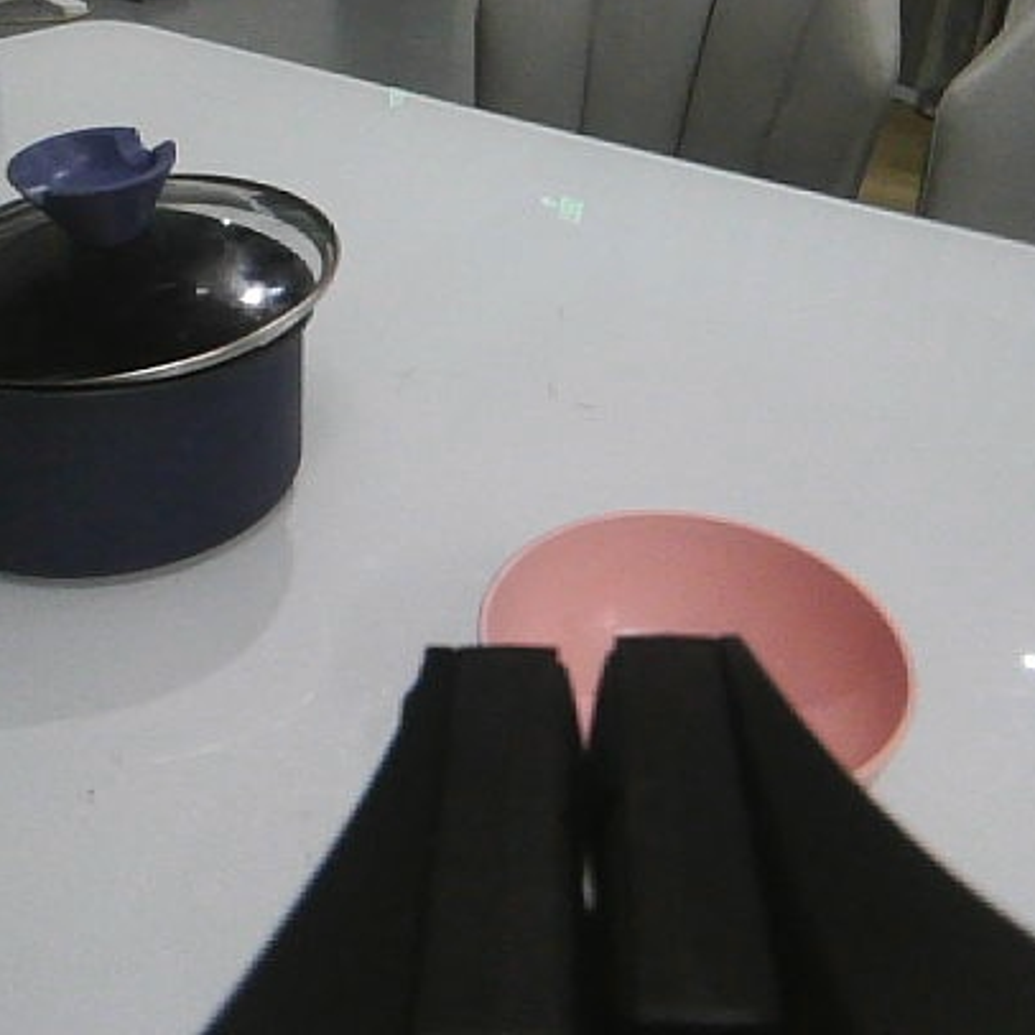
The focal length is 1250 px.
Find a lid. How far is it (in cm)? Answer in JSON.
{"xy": [80, 284], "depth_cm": 47.5}
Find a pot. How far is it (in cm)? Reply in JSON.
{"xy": [80, 411], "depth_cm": 43.3}
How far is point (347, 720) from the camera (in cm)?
42.5
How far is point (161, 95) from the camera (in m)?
0.989
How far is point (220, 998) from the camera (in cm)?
33.4
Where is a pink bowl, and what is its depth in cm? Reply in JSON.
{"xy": [623, 574], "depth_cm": 44.5}
